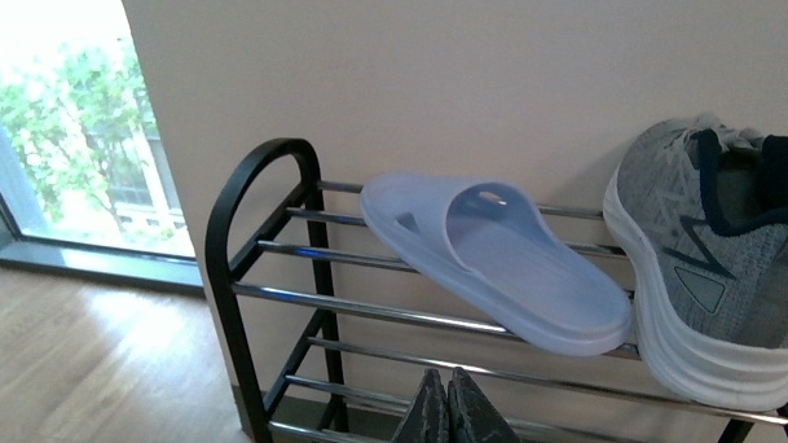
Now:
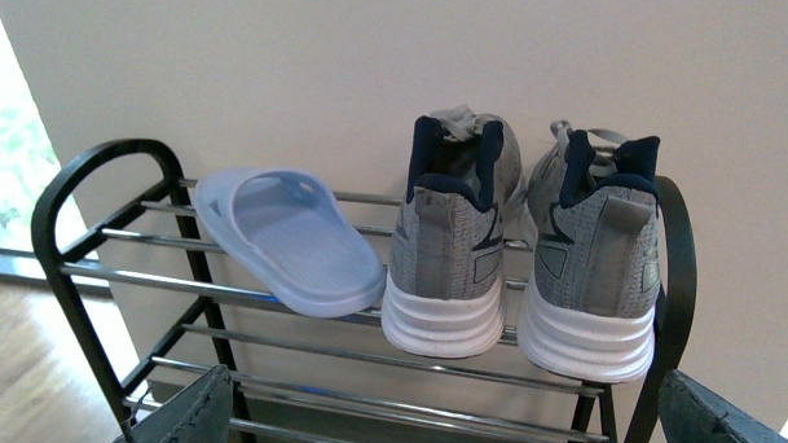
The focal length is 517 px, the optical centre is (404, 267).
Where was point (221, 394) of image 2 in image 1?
on the gripper
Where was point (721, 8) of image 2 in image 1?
out of view
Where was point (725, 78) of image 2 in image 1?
[759, 70]
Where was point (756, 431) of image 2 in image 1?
on the gripper
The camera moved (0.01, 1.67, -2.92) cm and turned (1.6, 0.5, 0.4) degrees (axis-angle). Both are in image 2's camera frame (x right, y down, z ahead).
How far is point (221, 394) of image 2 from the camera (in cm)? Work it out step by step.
Same point in image 1: it moves with the camera, so can't triangulate
Depth by eye ≈ 9.3 cm
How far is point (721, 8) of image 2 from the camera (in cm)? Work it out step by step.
Same point in image 1: out of view, so can't triangulate
Depth by eye ≈ 41.7 cm
